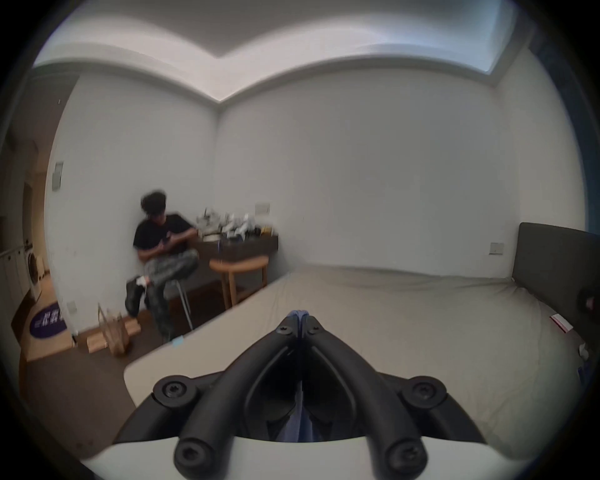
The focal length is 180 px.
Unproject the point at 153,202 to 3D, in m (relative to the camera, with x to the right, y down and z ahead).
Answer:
(-1.232, -0.326, 1.135)

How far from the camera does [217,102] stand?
1.618 m

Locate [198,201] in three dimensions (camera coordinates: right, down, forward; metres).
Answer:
(-1.174, -0.458, 1.803)

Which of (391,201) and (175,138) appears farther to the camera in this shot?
(175,138)

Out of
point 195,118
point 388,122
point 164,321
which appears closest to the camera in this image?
point 164,321

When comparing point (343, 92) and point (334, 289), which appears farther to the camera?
point (343, 92)

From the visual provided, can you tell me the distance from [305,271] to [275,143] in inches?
48.85

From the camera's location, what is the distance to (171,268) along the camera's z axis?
921mm

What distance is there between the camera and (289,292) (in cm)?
101.6

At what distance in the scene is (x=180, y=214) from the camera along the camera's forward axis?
1.608 meters

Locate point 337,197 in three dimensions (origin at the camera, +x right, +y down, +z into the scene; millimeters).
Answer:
(304, -359, 1407)

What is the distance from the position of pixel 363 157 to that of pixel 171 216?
1806 millimetres

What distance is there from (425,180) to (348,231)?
2.477ft

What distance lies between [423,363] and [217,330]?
777mm

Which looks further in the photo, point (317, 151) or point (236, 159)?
point (236, 159)

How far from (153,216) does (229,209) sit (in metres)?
0.875

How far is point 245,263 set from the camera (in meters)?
1.209

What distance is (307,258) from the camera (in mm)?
1596

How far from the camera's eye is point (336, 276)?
1263mm

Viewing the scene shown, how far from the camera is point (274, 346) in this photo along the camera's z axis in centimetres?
7.5

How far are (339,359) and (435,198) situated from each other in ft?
4.864

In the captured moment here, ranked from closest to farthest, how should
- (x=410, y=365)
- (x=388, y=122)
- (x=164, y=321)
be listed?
1. (x=410, y=365)
2. (x=164, y=321)
3. (x=388, y=122)

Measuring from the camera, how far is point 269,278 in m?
1.808
